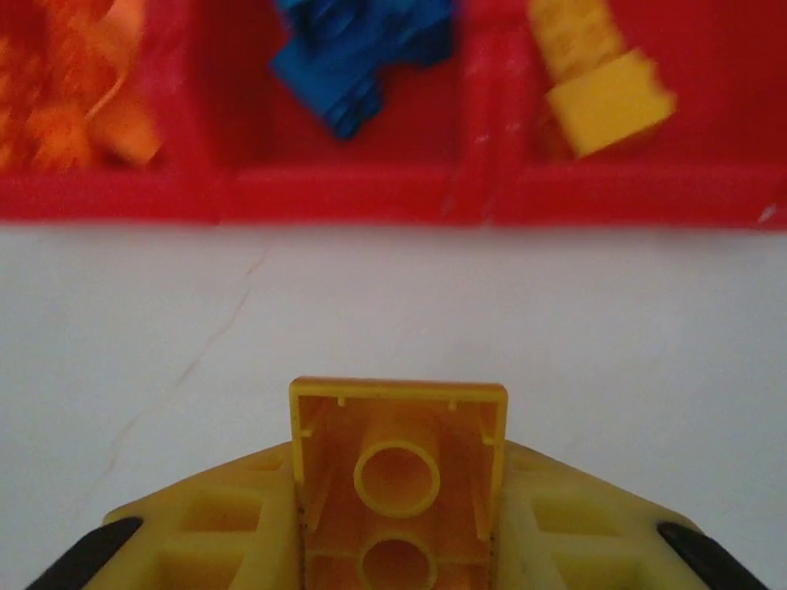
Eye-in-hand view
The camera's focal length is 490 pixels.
Prompt: What's the depth of the yellow brick at pixel x=616, y=101 in this frame? A rough figure will do.
Response: About 19 centimetres.

Prompt: is the yellow brick at pixel x=616, y=101 over 2.7 centimetres wide
Write 1 for yes and 0 for no.
Response: 1

